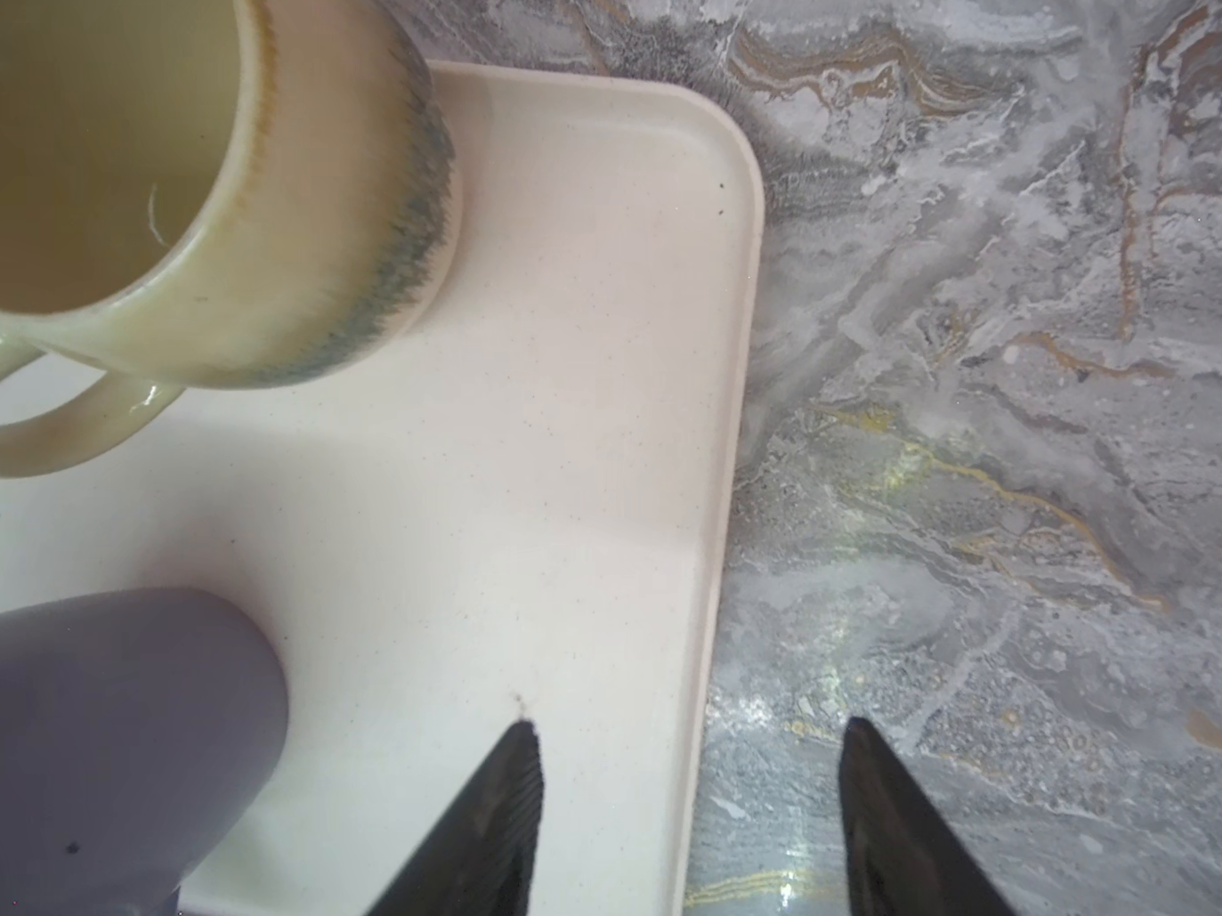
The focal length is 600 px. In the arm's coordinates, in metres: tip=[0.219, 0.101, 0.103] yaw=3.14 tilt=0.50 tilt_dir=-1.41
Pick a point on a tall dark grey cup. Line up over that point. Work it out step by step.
Tall dark grey cup: at (54, 746)
Spot straight below the gripper: (703, 605)
Offset right in the image ≈ -0.140 m
Offset up in the image ≈ -0.016 m
Image right, in the arm's axes = (cos(yaw), sin(yaw)) = (cos(3.14), sin(3.14)) = (-1.000, 0.002)
Image up, in the arm's axes = (-sin(yaw), cos(yaw)) = (-0.002, -1.000)
Move = offset right × image right + offset up × image up = -0.140 × (-1.000, 0.002) + (-0.016) × (-0.002, -1.000) = (0.140, 0.016) m
Goal = tip + move = (0.219, 0.101) + (0.140, 0.016) = (0.359, 0.117) m
Distance to move = √(0.140² + 0.016²) = 0.141 m
Lined up already (within 0.02 m)? 0.141 ≥ 0.02, so no
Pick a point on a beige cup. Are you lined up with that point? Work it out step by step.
Beige cup: at (143, 141)
Spot straight below the gripper: (703, 605)
Offset right in the image ≈ -0.140 m
Offset up in the image ≈ 0.118 m
Image right, in the arm's axes = (cos(yaw), sin(yaw)) = (cos(3.14), sin(3.14)) = (-1.000, 0.002)
Image up, in the arm's axes = (-sin(yaw), cos(yaw)) = (-0.002, -1.000)
Move = offset right × image right + offset up × image up = -0.140 × (-1.000, 0.002) + 0.118 × (-0.002, -1.000) = (0.140, -0.118) m
Goal = tip + move = (0.219, 0.101) + (0.140, -0.118) = (0.359, -0.017) m
Distance to move = √(0.140² + (-0.118)²) = 0.183 m
Lined up (within 0.02 m)? 0.183 ≥ 0.02, so no
